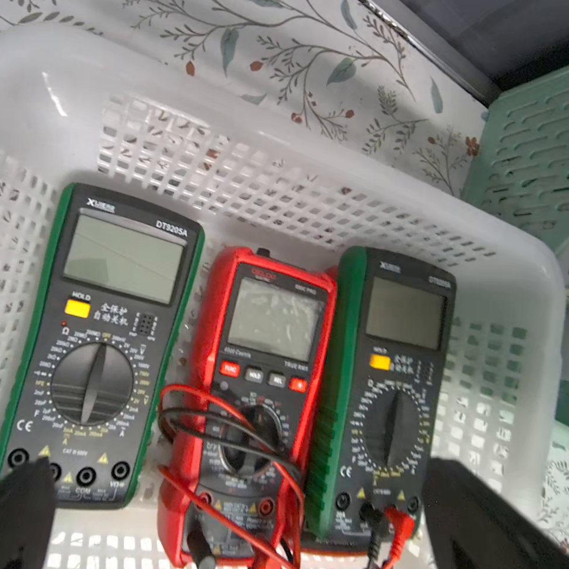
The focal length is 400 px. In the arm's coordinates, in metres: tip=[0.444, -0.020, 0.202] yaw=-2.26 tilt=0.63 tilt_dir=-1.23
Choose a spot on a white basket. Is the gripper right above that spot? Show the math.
White basket: pixel (62, 108)
Going straight down, the gripper lands at: (144, 363)
Offset right in the picture ≈ -0.045 m
Offset up in the picture ≈ 0.122 m
Picture right, in the arm's axes = (cos(yaw), sin(yaw)) = (cos(-2.26), sin(-2.26)) = (-0.636, -0.772)
Picture up, in the arm's axes = (-sin(yaw), cos(yaw)) = (0.772, -0.636)
Move = offset right × picture right + offset up × picture up = -0.045 × (-0.636, -0.772) + 0.122 × (0.772, -0.636) = (0.123, -0.043) m
Target = tip + move = (0.444, -0.020) + (0.123, -0.043) = (0.567, -0.063) m
Distance to move = √(0.123² + (-0.043)²) = 0.130 m
Lined up (within 0.02 m)? 0.130 ≥ 0.02, so no
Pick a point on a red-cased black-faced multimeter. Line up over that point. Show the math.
Red-cased black-faced multimeter: pixel (270, 305)
Going straight down, the gripper lands at: (144, 363)
Offset right in the picture ≈ 0.073 m
Offset up in the picture ≈ 0.032 m
Picture right, in the arm's axes = (cos(yaw), sin(yaw)) = (cos(-2.26), sin(-2.26)) = (-0.636, -0.772)
Picture up, in the arm's axes = (-sin(yaw), cos(yaw)) = (0.772, -0.636)
Move = offset right × picture right + offset up × picture up = 0.073 × (-0.636, -0.772) + 0.032 × (0.772, -0.636) = (-0.022, -0.077) m
Target = tip + move = (0.444, -0.020) + (-0.022, -0.077) = (0.422, -0.097) m
Distance to move = √((-0.022)² + (-0.077)²) = 0.080 m
Lined up before moving (within 0.02 m)? 0.080 ≥ 0.02, so no
